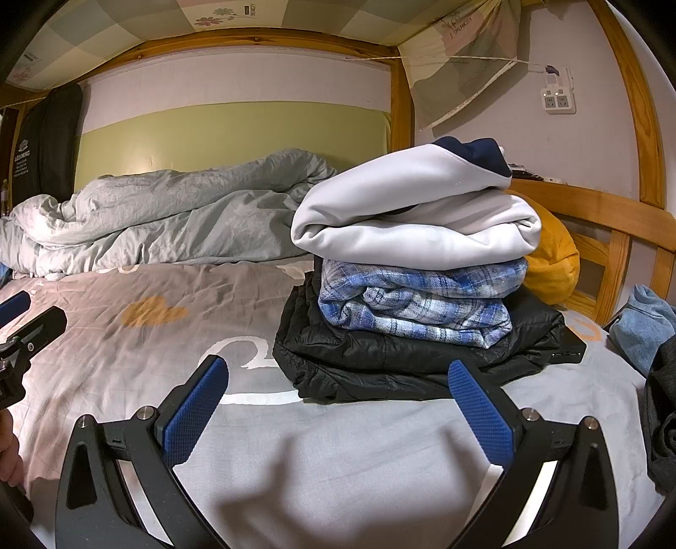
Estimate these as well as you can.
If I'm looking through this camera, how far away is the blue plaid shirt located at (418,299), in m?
Its depth is about 0.182 m.

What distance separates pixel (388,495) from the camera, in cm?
It's roughly 10.5 cm from the lens.

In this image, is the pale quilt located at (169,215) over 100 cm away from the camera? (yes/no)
no

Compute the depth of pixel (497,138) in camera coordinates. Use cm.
That's 61.5 cm.

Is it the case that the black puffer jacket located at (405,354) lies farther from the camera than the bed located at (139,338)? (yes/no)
no

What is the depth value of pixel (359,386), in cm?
That's 18.0 cm.

